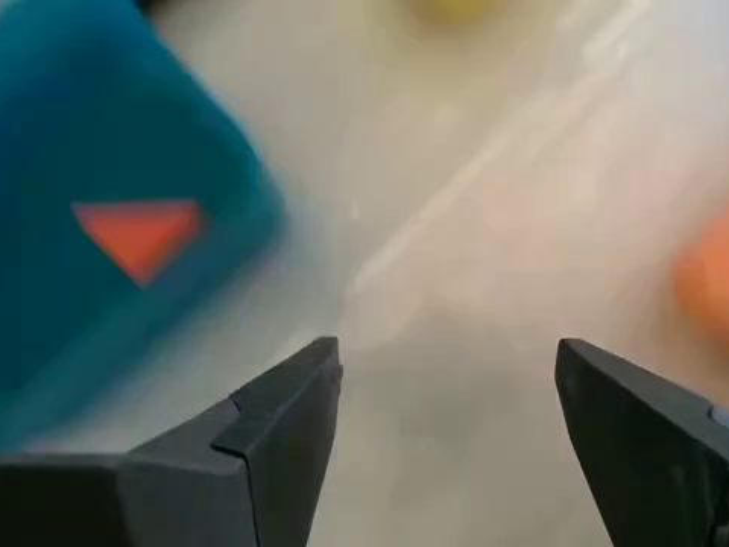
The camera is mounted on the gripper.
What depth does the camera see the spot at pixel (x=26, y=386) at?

Its depth is about 24.2 cm.

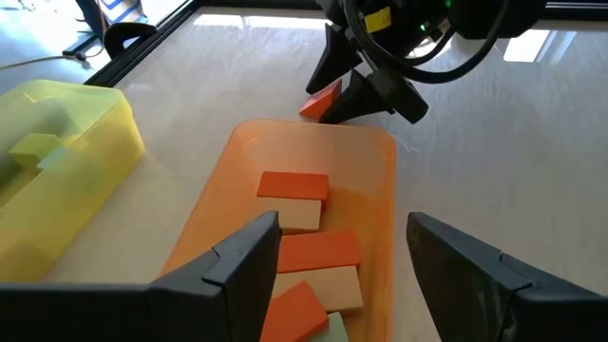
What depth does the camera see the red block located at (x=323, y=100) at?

Its depth is about 34.0 cm.

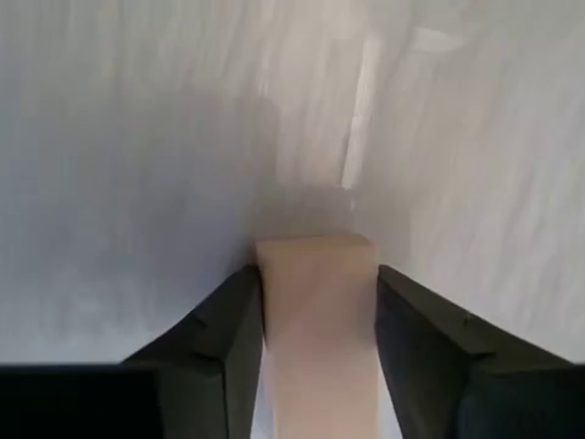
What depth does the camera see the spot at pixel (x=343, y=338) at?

Its depth is about 10.1 cm.

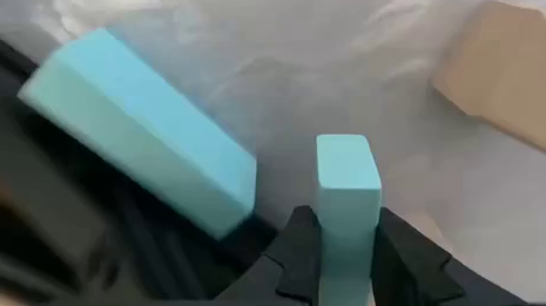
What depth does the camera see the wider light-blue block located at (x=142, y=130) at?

Its depth is about 9.4 cm.

